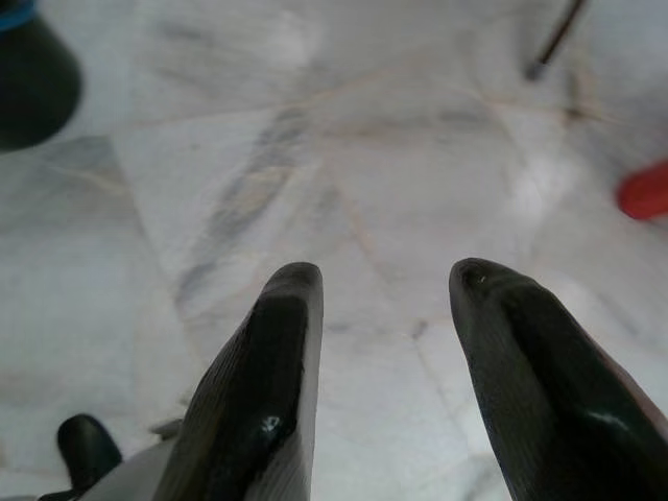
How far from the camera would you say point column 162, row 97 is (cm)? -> 76.9 centimeters.
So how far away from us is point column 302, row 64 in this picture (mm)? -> 783 millimeters.
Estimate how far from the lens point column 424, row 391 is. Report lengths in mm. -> 638 millimeters.
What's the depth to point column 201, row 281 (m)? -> 0.673 meters.
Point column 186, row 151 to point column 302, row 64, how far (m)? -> 0.269 meters.
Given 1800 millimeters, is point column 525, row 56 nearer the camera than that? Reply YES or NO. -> YES.
